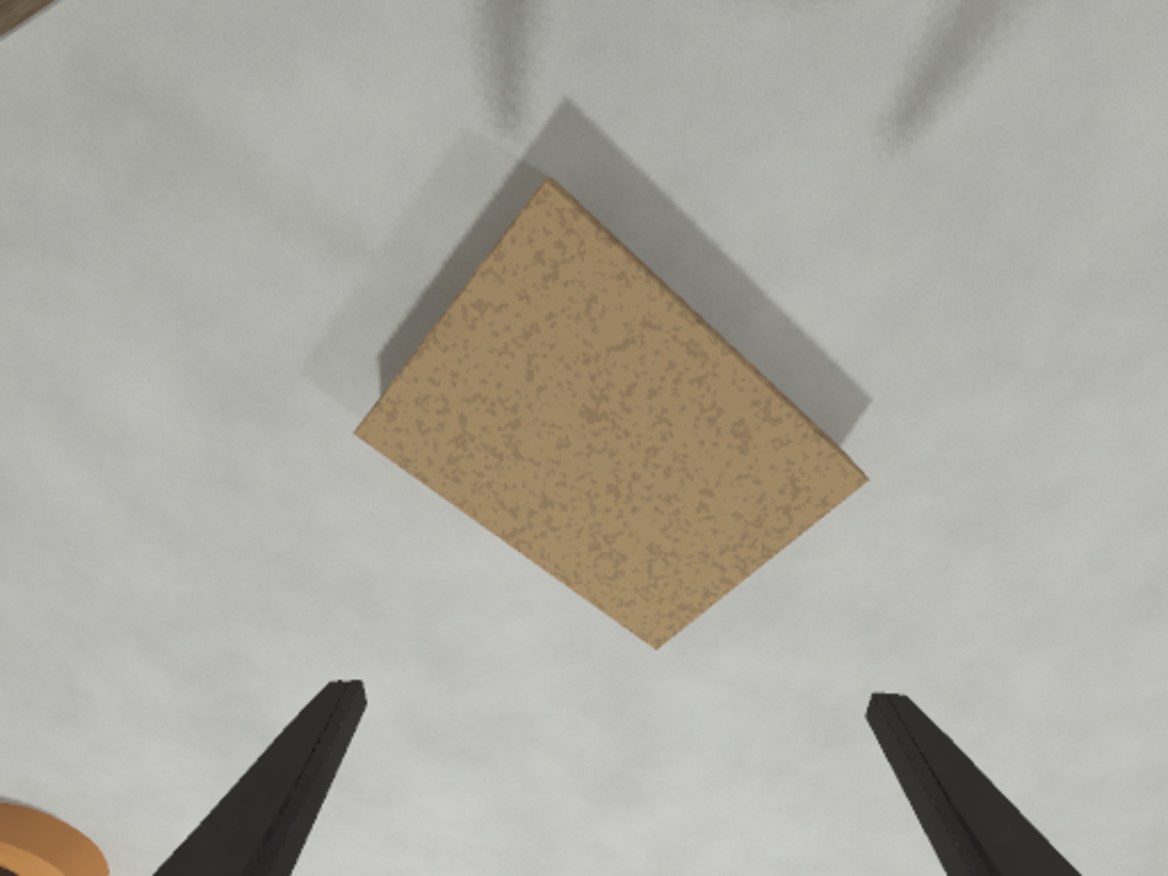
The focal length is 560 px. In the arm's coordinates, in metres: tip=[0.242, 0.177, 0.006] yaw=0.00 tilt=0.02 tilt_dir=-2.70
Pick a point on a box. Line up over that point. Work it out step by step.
Box: at (605, 427)
Spot straight below the gripper: (611, 468)
Offset right in the picture ≈ -0.002 m
Offset up in the picture ≈ 0.013 m
Picture right, in the arm's axes = (cos(yaw), sin(yaw)) = (cos(0.00), sin(0.00)) = (1.000, 0.000)
Picture up, in the arm's axes = (-sin(yaw), cos(yaw)) = (0.000, 1.000)
Move = offset right * picture right + offset up * picture up = -0.002 * (1.000, 0.000) + 0.013 * (0.000, 1.000) = (-0.002, 0.013) m
Target = tip + move = (0.242, 0.177) + (-0.002, 0.013) = (0.240, 0.190) m
Distance to move = sqrt((-0.002)^2 + 0.013^2) = 0.013 m
Already lined up (within 0.02 m)? 0.013 < 0.02, so yes
